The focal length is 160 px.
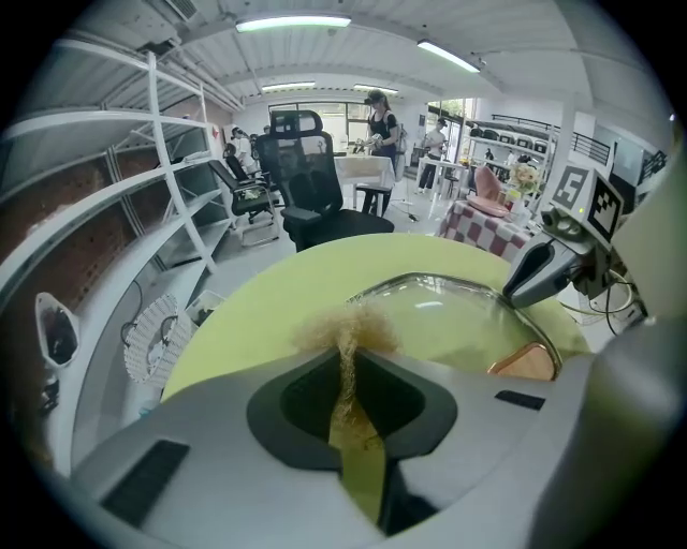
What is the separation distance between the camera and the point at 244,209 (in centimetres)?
148.0

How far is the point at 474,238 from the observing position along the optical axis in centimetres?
66.0

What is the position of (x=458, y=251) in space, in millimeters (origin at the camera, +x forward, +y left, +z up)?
(270, -219, 34)

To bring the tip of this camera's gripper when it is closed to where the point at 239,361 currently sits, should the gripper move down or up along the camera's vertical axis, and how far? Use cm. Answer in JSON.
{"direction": "down", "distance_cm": 4.0}

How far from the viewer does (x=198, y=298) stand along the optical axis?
0.94 m

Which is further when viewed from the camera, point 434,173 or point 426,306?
point 434,173

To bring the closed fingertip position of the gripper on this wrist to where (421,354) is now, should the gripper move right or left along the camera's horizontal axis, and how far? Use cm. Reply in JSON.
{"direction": "right", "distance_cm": 6.7}

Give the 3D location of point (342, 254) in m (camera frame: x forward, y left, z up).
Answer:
(0.264, 0.002, 0.024)

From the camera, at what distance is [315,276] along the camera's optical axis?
0.23 m

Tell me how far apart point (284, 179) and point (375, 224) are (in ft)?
1.94

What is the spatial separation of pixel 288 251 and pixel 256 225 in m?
0.96

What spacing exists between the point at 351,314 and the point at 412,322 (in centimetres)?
8.6

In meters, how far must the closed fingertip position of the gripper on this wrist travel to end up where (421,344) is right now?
0.08

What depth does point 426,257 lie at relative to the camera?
10.03 inches

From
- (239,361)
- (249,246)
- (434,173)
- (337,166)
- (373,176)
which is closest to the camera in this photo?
(239,361)

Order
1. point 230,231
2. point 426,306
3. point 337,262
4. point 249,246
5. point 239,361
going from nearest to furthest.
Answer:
point 239,361 < point 426,306 < point 337,262 < point 249,246 < point 230,231

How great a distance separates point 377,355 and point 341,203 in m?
1.21

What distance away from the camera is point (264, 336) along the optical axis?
0.16 m

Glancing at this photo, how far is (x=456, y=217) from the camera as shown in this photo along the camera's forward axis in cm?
73.1

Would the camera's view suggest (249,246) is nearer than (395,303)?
No

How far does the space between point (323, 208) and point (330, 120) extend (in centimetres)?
486.8

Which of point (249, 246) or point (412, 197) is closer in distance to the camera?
point (249, 246)

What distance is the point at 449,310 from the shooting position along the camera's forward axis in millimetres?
174

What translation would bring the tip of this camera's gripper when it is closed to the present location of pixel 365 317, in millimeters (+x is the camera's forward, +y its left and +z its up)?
(10, -8, 16)

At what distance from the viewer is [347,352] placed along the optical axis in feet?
0.35

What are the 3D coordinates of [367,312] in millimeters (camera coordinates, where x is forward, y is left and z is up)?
(123, -18, -34)

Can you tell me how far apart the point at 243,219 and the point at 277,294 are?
9.041 ft
